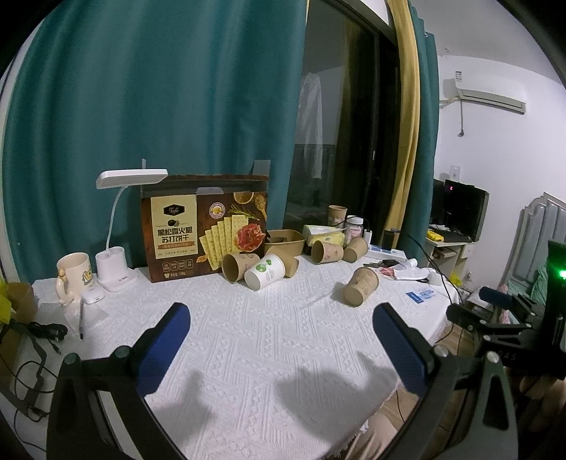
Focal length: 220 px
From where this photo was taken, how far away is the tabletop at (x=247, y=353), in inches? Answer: approximately 12.9 in
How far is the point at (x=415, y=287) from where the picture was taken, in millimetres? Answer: approximately 556 mm
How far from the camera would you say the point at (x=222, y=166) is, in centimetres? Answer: approximately 63.7 cm
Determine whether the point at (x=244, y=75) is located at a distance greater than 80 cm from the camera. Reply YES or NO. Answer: NO
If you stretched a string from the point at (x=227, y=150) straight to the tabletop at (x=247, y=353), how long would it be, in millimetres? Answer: approximately 561 mm
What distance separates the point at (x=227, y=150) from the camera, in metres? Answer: approximately 0.619 m
